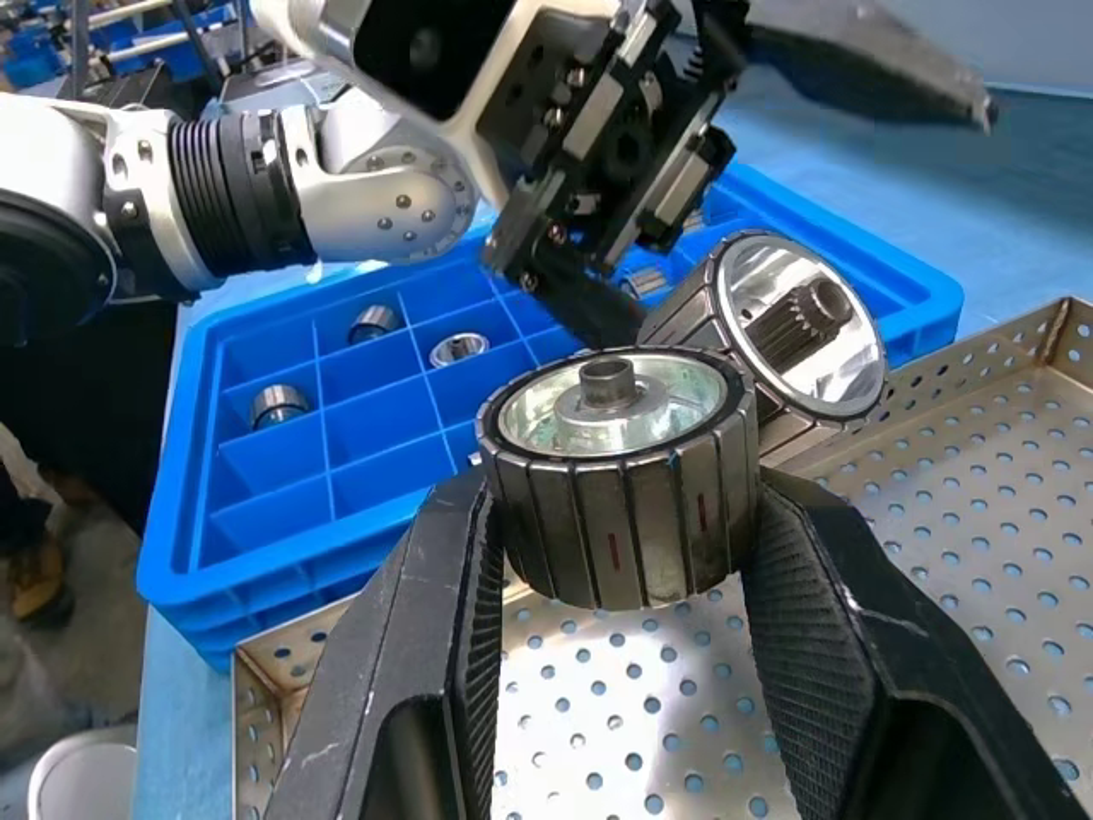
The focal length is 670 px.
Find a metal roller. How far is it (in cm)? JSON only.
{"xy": [615, 470], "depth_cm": 7.5}
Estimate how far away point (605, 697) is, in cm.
24.4
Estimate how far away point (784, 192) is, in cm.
40.2
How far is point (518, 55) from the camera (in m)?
0.159
